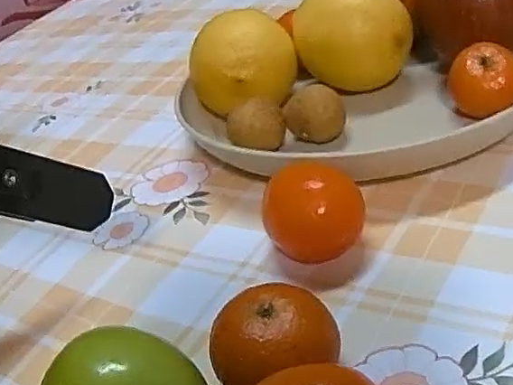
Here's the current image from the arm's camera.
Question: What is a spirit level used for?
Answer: It is used to check whether a surface is level or upright.

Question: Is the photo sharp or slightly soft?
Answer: Slightly soft, with low detail.

Question: Quick one: is the orange near (x=312, y=212) under 2 inches wide? Return a boolean.
Answer: true

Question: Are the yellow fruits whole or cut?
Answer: Whole and uncut.

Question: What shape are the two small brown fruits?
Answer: They are roughly round.

